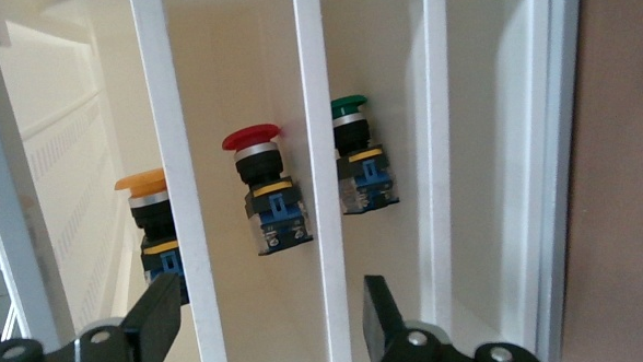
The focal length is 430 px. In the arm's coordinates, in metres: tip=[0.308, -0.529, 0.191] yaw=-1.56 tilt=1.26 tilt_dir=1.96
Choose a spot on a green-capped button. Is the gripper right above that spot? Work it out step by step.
Green-capped button: at (359, 166)
Spot straight below the gripper: (628, 206)
Error right in the image ≈ -0.099 m
Error up in the image ≈ -0.005 m, ignoring height (the point only appears above the landing spot because of the viewpoint)
Image right, in the arm's axes = (cos(yaw), sin(yaw)) = (cos(-1.56), sin(-1.56)) = (0.011, -1.000)
Image up, in the arm's axes = (-sin(yaw), cos(yaw)) = (1.000, 0.011)
Move = error right × image right + error up × image up = -0.099 × (0.011, -1.000) + (-0.005) × (1.000, 0.011) = (-0.006, 0.099) m
Goal = tip + move = (0.308, -0.529) + (-0.006, 0.099) = (0.302, -0.430) m
Length of the move = √((-0.006)² + 0.099²) = 0.099 m
Lined up (within 0.02 m)? 0.099 ≥ 0.02, so no
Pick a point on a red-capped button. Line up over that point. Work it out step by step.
Red-capped button: at (262, 197)
Spot straight below the gripper: (628, 206)
Error right in the image ≈ -0.092 m
Error up in the image ≈ -0.009 m, ignoring height (the point only appears above the landing spot because of the viewpoint)
Image right, in the arm's axes = (cos(yaw), sin(yaw)) = (cos(-1.56), sin(-1.56)) = (0.011, -1.000)
Image up, in the arm's axes = (-sin(yaw), cos(yaw)) = (1.000, 0.011)
Move = error right × image right + error up × image up = -0.092 × (0.011, -1.000) + (-0.009) × (1.000, 0.011) = (-0.010, 0.092) m
Goal = tip + move = (0.308, -0.529) + (-0.010, 0.092) = (0.298, -0.437) m
Length of the move = √((-0.010)² + 0.092²) = 0.093 m
Lined up before the move (within 0.02 m)? 0.093 ≥ 0.02, so no
